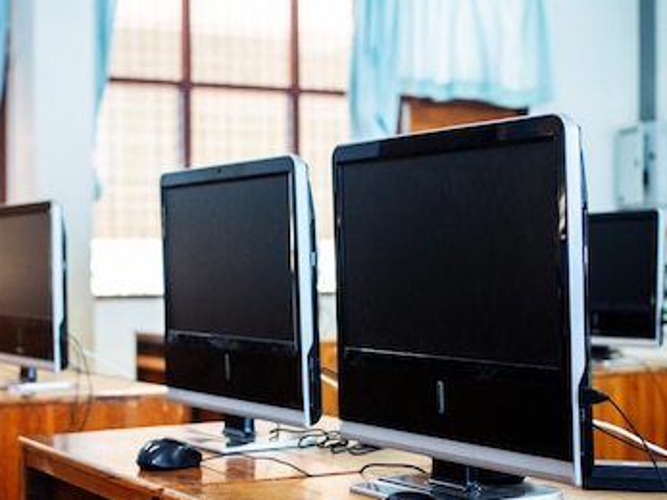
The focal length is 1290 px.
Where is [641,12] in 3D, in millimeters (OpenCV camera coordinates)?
(1934, -1494, 8340)

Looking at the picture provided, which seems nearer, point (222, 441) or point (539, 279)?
point (539, 279)

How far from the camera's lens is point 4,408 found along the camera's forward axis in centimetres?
299

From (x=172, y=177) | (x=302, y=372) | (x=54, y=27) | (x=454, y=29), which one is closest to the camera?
(x=302, y=372)

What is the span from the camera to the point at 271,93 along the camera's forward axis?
303 inches

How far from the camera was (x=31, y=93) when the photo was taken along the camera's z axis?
6554mm

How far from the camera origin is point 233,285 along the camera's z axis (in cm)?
237

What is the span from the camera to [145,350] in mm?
5957

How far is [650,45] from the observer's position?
27.0ft

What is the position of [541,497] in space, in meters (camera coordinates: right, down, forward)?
(0.28, 0.33, 1.72)

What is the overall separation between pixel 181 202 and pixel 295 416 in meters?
0.57

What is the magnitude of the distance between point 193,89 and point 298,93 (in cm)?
68

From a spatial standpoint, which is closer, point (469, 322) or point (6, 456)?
point (469, 322)

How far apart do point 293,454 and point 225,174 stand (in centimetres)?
53

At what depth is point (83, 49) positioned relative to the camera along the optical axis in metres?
6.60

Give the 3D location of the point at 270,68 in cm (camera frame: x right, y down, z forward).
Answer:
(-38, -108, 771)

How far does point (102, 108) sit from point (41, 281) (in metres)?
3.94

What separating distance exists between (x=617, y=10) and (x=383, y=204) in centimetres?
685

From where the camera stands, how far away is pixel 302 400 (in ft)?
7.15

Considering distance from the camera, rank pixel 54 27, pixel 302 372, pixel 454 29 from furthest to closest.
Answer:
pixel 454 29 > pixel 54 27 > pixel 302 372

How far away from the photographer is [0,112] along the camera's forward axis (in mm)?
6998

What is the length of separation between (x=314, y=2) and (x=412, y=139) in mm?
6144

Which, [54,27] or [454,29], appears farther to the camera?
[454,29]
